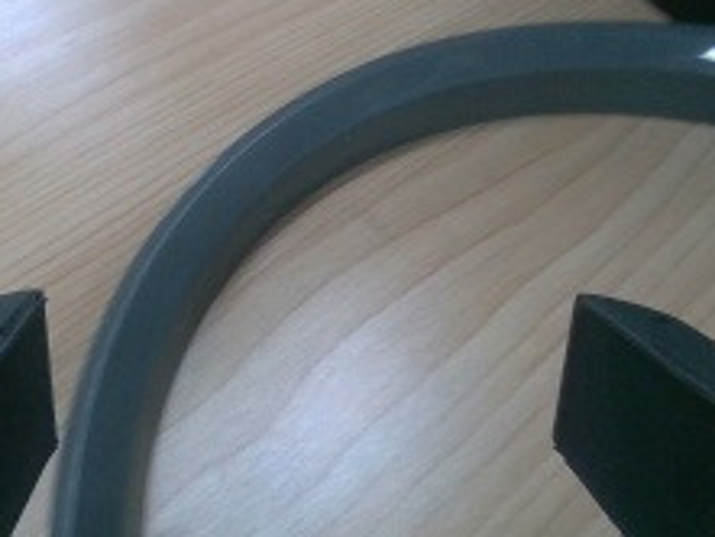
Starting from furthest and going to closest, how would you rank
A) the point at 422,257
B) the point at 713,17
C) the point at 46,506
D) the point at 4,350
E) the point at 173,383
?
the point at 713,17 > the point at 422,257 > the point at 173,383 > the point at 46,506 > the point at 4,350

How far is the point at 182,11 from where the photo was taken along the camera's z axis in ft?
0.770

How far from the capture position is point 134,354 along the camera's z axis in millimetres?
146

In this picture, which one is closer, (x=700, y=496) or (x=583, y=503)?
(x=700, y=496)

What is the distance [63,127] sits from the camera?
0.199 m

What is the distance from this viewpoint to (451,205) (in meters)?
0.192

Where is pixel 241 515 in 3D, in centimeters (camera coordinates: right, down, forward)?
(-2.4, 5.1, 13.9)

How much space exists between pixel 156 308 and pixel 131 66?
0.101 meters

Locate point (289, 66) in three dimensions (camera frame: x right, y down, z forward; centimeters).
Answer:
(-2.2, -6.3, 22.1)

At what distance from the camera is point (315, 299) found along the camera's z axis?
171mm

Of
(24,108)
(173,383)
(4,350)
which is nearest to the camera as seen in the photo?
(4,350)

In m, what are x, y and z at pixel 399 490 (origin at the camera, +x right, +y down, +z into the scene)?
(0.008, 0.046, 0.146)

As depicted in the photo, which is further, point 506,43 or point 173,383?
point 506,43

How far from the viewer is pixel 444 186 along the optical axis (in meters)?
0.196

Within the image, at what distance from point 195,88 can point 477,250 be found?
0.322ft

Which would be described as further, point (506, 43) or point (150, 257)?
point (506, 43)

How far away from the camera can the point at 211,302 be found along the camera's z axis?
0.168 metres

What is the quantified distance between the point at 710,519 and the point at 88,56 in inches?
8.23

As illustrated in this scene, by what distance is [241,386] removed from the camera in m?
0.156

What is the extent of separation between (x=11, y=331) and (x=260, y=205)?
98mm

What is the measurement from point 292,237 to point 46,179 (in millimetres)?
72

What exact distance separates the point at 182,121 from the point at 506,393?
0.118 metres

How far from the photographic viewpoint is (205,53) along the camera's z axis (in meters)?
0.222
